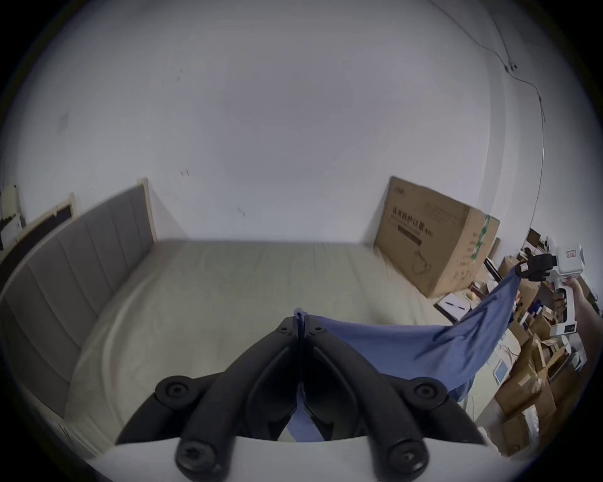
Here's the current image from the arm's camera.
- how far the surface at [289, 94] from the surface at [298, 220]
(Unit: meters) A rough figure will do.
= 0.72
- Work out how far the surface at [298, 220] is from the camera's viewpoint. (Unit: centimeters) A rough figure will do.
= 107
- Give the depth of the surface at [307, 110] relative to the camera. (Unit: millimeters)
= 776
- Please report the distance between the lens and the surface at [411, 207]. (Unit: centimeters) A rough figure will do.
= 89
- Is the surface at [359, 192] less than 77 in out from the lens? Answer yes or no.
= Yes.
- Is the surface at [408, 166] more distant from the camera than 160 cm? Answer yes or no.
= No.
